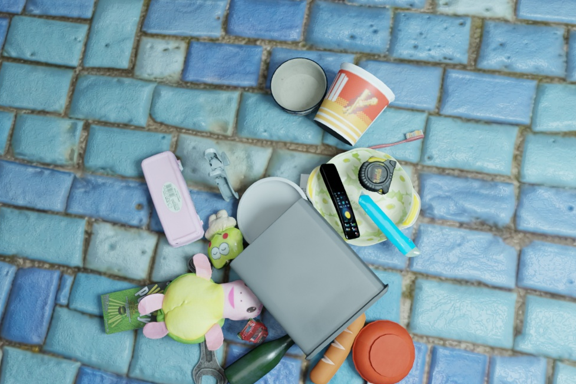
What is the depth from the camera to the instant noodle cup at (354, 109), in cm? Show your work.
Opposite edges: (373, 74), (332, 135)
True size across the view ≈ 14.4 cm
Apparent size = √((373 - 332)² + (135 - 74)²) = 73 px
Focal length ≈ 540 px
Distance = focal length × true size / apparent size = 540 × 14.4 / 73 = 106.5 cm
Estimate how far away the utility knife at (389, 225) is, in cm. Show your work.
Opposite edges: (359, 197), (415, 256)
True size across the view ≈ 15.2 cm
Apparent size = √((415 - 359)² + (256 - 197)²) = 81 px
Distance = focal length × true size / apparent size = 540 × 15.2 / 81 = 101.3 cm
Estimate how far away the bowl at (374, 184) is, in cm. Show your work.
Opposite edges: (324, 217), (405, 172)
True size across the view ≈ 18.2 cm
Apparent size = √((405 - 324)² + (217 - 172)²) = 93 px
Distance = focal length × true size / apparent size = 540 × 18.2 / 93 = 105.7 cm
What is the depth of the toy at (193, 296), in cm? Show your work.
Opposite edges: (138, 309), (262, 306)
True size across the view ≈ 23.9 cm
Apparent size = √((262 - 138)² + (309 - 306)²) = 124 px
Distance = focal length × true size / apparent size = 540 × 23.9 / 124 = 104.1 cm
